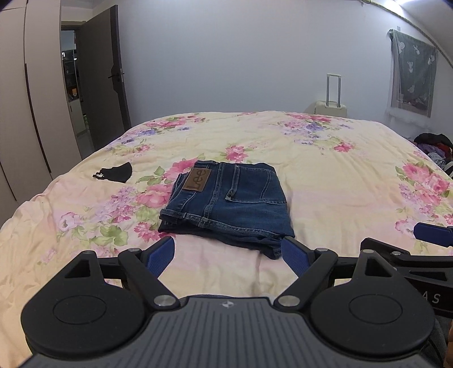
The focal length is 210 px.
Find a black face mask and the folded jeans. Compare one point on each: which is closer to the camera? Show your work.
Black face mask: pixel (116, 173), depth: about 65.5 cm
Folded jeans: pixel (226, 204), depth: about 42.6 cm
Compare the depths: 42.6 < 65.5
Closer to the camera: folded jeans
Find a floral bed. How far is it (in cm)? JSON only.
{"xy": [326, 175], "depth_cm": 57.0}
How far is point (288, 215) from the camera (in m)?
0.431
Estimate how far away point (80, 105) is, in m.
3.526
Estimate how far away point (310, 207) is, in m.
0.456
